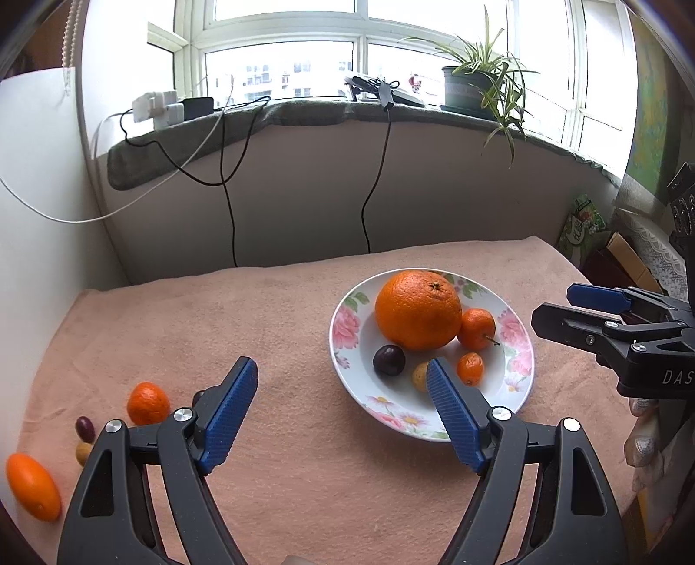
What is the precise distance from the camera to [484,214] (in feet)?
1.697

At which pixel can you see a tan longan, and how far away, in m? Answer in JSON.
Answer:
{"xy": [419, 376], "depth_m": 0.184}

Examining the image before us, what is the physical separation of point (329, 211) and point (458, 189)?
0.851 feet

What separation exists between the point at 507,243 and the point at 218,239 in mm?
490

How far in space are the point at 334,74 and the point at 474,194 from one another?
2.913 feet

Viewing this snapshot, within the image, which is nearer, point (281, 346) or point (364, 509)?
point (364, 509)

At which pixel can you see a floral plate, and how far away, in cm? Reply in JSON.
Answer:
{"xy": [342, 321], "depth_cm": 21.9}

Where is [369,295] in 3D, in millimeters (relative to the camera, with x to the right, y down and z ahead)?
(25, 6, 249)

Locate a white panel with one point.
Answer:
(37,221)

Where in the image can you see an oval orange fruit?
(32, 485)

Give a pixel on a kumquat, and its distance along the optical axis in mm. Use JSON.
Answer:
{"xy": [469, 369], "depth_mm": 184}

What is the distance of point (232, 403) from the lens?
0.272 ft

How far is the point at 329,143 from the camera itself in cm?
36.6

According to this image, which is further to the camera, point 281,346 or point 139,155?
point 139,155

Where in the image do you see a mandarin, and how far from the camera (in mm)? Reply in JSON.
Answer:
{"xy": [147, 404], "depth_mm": 148}

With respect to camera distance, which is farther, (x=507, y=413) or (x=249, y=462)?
(x=249, y=462)

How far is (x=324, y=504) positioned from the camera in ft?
0.423

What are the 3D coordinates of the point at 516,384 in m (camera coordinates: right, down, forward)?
(0.136, 0.074, 0.167)

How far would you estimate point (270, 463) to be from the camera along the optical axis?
0.496 feet

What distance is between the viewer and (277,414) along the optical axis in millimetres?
182

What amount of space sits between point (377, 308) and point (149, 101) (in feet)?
1.520

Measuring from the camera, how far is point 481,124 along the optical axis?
15.24 inches

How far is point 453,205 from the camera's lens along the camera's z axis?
19.03 inches
